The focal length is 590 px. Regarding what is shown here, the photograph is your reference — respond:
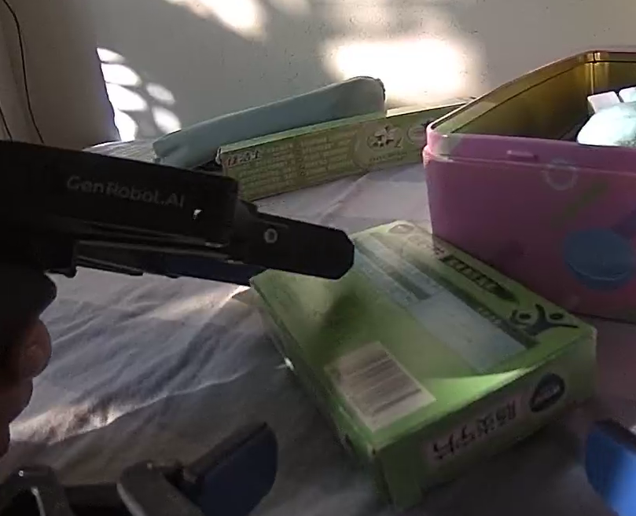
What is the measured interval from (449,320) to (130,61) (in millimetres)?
695

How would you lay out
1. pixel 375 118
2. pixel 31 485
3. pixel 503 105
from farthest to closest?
pixel 375 118 > pixel 503 105 > pixel 31 485

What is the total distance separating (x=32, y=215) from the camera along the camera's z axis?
15.0cm

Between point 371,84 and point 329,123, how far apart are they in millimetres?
69

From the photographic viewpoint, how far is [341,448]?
0.608 feet

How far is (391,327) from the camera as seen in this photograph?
0.627ft

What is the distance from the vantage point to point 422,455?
153 mm

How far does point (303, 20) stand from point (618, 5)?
0.317 meters

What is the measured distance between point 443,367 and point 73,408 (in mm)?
173

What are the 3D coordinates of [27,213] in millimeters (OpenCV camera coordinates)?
(-82, -13, 149)

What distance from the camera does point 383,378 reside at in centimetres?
17.1

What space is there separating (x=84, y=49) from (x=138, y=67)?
0.388 feet

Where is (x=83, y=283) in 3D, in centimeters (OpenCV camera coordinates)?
(-15.8, 1.4, 36.9)

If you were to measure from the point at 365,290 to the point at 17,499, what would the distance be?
0.157m

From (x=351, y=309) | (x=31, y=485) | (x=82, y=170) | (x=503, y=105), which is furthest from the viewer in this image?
(x=503, y=105)

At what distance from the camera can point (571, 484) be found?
147 millimetres

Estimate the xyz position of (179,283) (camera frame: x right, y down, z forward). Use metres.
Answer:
(-0.080, 0.013, 0.329)

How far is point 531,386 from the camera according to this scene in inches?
6.26

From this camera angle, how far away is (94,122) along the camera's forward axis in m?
0.829

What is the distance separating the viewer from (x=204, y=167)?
0.527m

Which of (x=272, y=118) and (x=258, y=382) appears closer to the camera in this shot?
(x=258, y=382)

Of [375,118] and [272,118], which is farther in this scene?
[272,118]

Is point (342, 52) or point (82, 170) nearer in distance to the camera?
point (82, 170)
